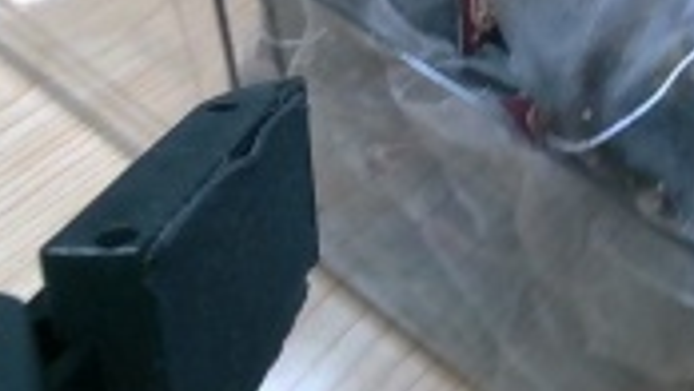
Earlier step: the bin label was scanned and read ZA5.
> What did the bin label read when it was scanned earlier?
It read ZA5.
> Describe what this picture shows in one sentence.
A black gripper finger is next to a clear, see-through container or bag holding something with dark red bits and a white string-like strand, on a light wooden surface.
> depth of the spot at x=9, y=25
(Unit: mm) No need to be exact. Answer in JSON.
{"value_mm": 275}
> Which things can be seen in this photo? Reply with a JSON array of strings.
["black gripper finger", "clear see-through container or bag", "dark red pieces", "white string-like strand", "light wooden surface"]
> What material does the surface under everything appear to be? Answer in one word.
Wood
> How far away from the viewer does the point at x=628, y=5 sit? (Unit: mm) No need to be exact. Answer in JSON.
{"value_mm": 143}
